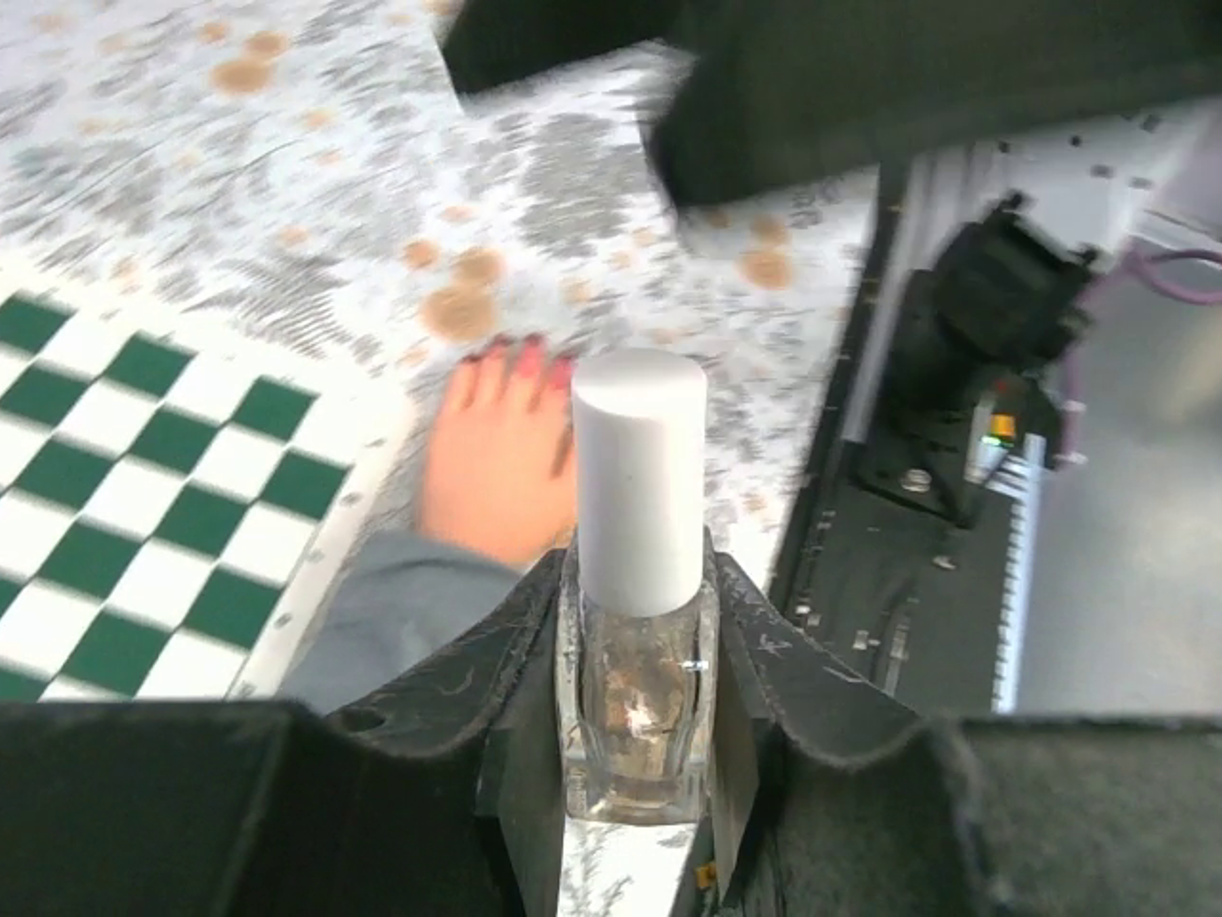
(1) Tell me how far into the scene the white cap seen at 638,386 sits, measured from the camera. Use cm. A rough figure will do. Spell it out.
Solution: Nine centimetres.
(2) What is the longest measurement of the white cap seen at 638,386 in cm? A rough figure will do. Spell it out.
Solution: Three centimetres.
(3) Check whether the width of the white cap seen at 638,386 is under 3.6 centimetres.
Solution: Yes.
